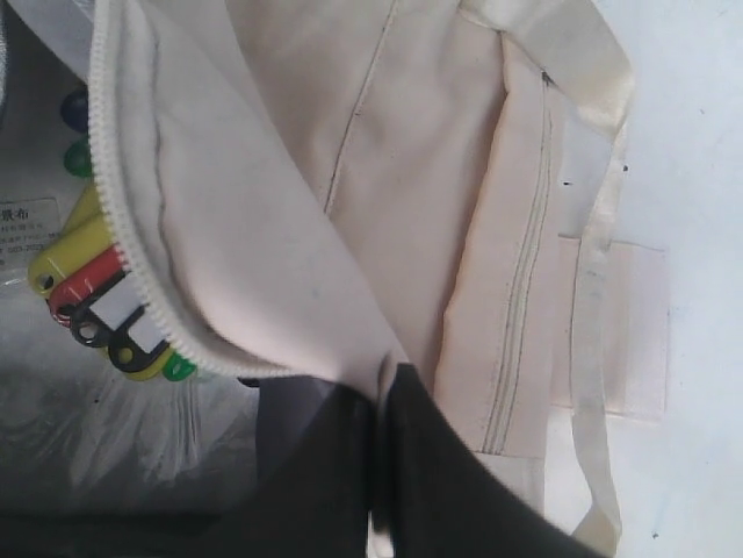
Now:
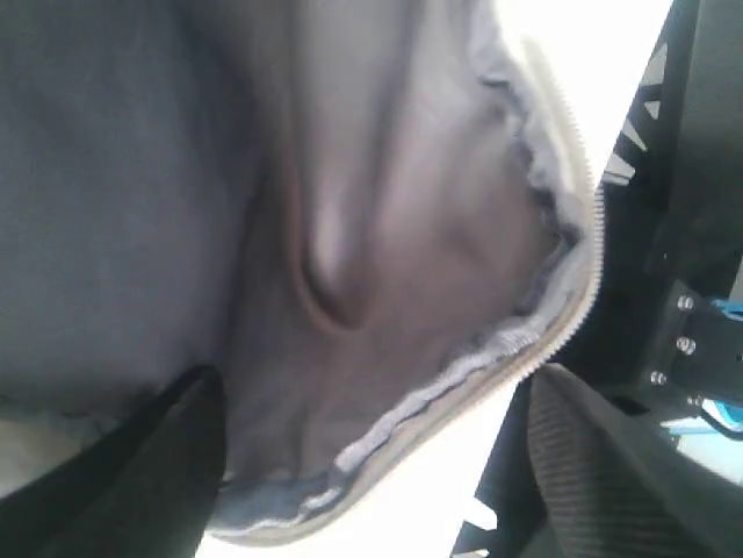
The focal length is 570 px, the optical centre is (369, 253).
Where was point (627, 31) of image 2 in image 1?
out of view
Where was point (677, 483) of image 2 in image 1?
on the gripper
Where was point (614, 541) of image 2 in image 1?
on the gripper
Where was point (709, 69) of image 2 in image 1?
out of view
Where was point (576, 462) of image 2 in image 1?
on the gripper
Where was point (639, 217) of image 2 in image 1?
out of view
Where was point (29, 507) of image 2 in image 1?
on the gripper
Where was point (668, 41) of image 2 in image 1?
out of view
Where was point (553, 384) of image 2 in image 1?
on the gripper
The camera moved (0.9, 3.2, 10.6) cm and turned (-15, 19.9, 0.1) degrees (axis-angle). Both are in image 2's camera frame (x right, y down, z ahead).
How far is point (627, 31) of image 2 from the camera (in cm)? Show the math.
Same point in image 1: out of view, so can't triangulate
Depth ≈ 34.1 cm
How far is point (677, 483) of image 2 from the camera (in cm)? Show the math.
Same point in image 1: it moves with the camera, so can't triangulate
Depth ≈ 7.5 cm
